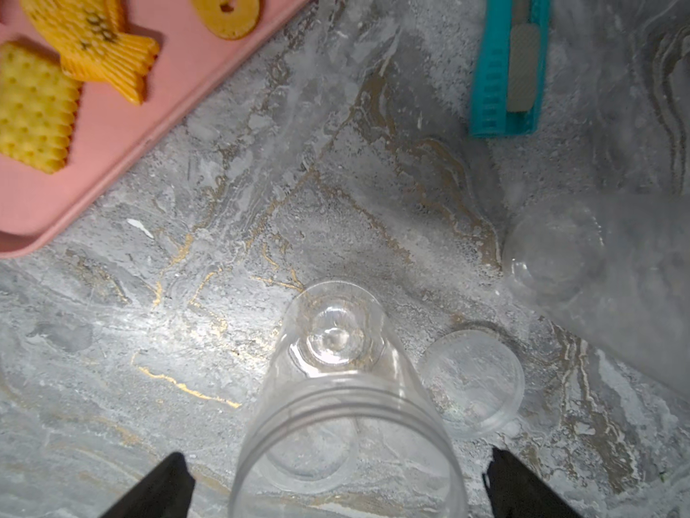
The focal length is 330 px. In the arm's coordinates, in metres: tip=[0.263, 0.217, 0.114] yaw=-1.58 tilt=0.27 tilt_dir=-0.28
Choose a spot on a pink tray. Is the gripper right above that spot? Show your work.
Pink tray: pixel (1, 205)
Going straight down, the gripper lands at: (332, 338)
Gap right in the picture ≈ -0.174 m
Gap up in the picture ≈ 0.072 m
Picture right, in the arm's axes = (cos(yaw), sin(yaw)) = (cos(-1.58), sin(-1.58)) = (-0.009, -1.000)
Picture up, in the arm's axes = (-sin(yaw), cos(yaw)) = (1.000, -0.009)
Move = gap right · picture right + gap up · picture up = -0.174 · (-0.009, -1.000) + 0.072 · (1.000, -0.009) = (0.074, 0.173) m
Goal = tip + move = (0.263, 0.217) + (0.074, 0.173) = (0.337, 0.390) m
Distance to move = √(0.074² + 0.173²) = 0.188 m
Lined up (within 0.02 m)? 0.188 ≥ 0.02, so no
